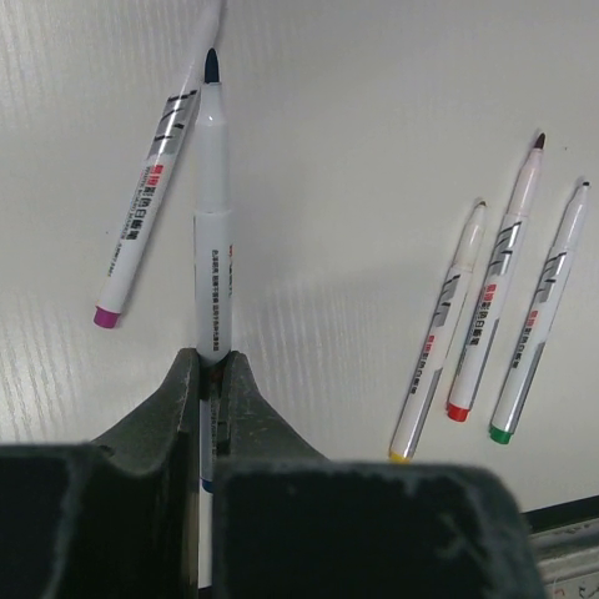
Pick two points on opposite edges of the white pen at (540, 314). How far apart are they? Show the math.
Real size ≈ 13.0 cm
Edge pixels: (497, 441), (586, 182)
Size in the image = √((586 - 497)² + (441 - 182)²) = 274 px
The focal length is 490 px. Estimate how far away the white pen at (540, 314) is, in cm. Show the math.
Depth = focal length × real size / size in the image = 490 × 13.0 / 274 = 23.2 cm
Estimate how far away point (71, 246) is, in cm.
18.9
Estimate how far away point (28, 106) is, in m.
0.17
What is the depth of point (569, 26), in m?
0.20
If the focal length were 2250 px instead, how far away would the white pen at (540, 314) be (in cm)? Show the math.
Depth = focal length × real size / size in the image = 2250 × 13.0 / 274 = 106.8 cm
